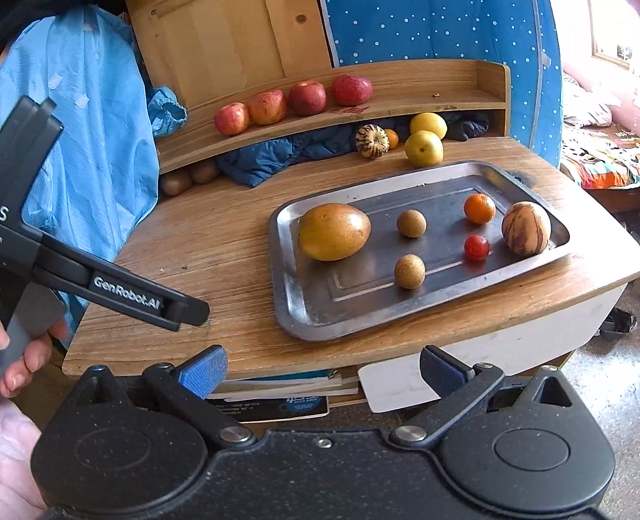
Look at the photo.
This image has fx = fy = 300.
### A box must be placed so both the tiny red fruit at (477, 247) and the large yellow-brown fruit at (334, 231) are to its right in the image. Which one should it sit just beside, the tiny red fruit at (477, 247) or the large yellow-brown fruit at (334, 231)?
the large yellow-brown fruit

### A horizontal scan of the image sees the striped fruit at (525, 228) before the large yellow-brown fruit at (334, 231). At which edge, left or right, does the scan finish?
left

### To group a napkin with the tiny red fruit at (477, 247), which side of the photo, right or left, should it be placed on?
right

### Would a photo of the tiny red fruit at (477, 247) taken from the same distance as one of the large yellow-brown fruit at (334, 231) show it smaller?
yes

